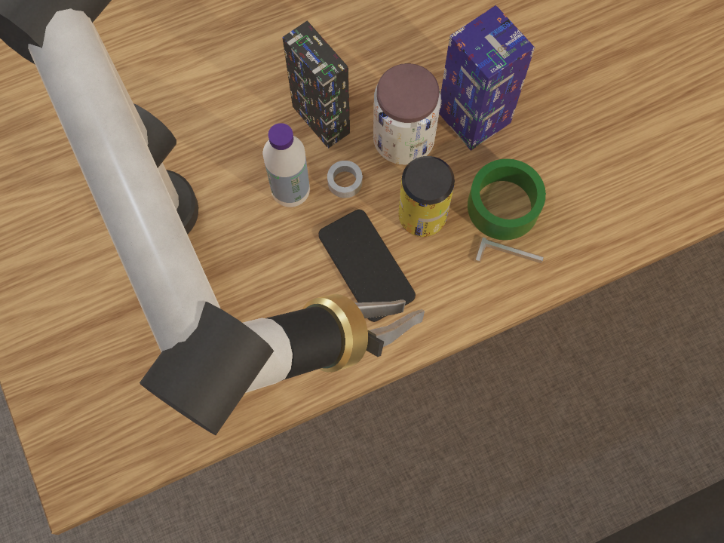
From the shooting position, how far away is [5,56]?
4.475ft

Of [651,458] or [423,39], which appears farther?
[651,458]

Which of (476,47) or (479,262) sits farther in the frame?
(479,262)

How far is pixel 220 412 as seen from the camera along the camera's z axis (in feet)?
2.48

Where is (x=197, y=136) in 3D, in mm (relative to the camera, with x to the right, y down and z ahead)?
(-230, -190, 1323)

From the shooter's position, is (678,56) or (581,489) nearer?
(678,56)

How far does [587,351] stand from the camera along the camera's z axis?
2.17m

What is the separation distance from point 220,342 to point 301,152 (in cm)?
47.4

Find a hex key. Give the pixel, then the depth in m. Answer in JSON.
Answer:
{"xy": [504, 249], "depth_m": 1.261}

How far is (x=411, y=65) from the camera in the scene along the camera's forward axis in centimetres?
120.3

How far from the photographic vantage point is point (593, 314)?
2196 millimetres

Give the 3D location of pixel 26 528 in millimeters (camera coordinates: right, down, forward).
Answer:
(-728, 558, 2046)

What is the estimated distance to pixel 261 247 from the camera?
4.168 ft

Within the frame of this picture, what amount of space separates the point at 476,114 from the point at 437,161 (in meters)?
0.10

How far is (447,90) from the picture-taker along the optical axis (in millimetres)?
1255

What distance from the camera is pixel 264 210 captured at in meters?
1.29

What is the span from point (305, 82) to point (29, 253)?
0.44 meters

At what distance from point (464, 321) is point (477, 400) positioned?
0.93 m
